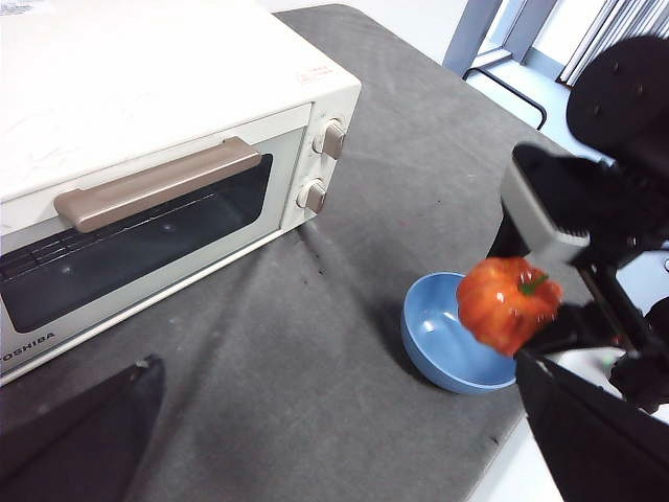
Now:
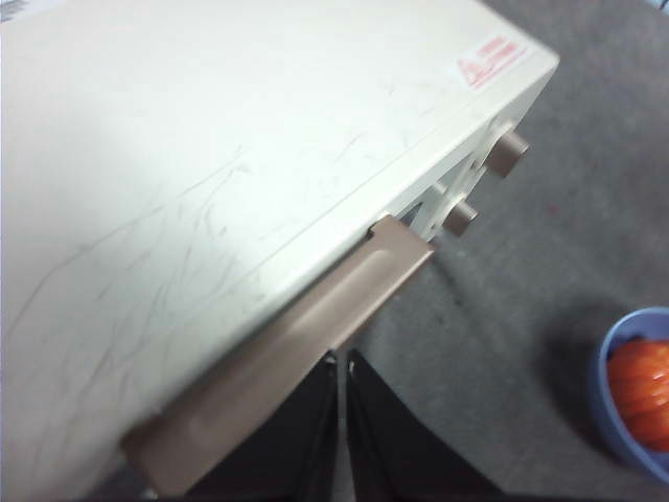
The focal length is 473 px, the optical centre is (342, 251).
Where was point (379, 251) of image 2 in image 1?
[225, 148]
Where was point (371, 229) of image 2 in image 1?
[224, 141]
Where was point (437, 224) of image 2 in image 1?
[300, 200]
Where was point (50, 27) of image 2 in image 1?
[46, 19]
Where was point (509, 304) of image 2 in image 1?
[359, 277]
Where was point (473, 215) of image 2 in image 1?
[323, 194]
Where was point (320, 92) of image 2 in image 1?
[205, 70]
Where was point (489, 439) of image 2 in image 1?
[329, 358]
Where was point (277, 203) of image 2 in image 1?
[165, 110]
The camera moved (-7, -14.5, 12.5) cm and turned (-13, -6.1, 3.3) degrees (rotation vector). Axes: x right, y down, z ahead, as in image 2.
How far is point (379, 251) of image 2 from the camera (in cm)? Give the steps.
Same point in image 1: (225, 148)
Lens distortion: small
With the camera's turn undone = (225, 148) rotated by (13, 6.1, -3.3) degrees = (261, 37)
Parallax in y = 37 - 251 = -214 px
Pixels from centre = 37 - 251 = -214 px
Depth = (focal length * move down - pixels from centre * move ahead) / parallax = (473 * (-14.5) - (-214) * 12.5) / (-214) = (-6858.5 - (-2675)) / (-214) = -4183.5 / (-214) = 19.5 cm
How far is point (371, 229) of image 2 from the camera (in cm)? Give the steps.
Same point in image 1: (224, 141)
Lens distortion: small
With the camera's turn undone = (224, 141) rotated by (13, 6.1, -3.3) degrees = (259, 30)
Parallax in y = 30 - 229 = -199 px
Pixels from centre = 30 - 251 = -221 px
Depth = (focal length * move down - pixels from centre * move ahead) / parallax = (473 * (-14.5) - (-221) * 12.5) / (-199) = (-6858.5 - (-2762.5)) / (-199) = -4096 / (-199) = 20.6 cm
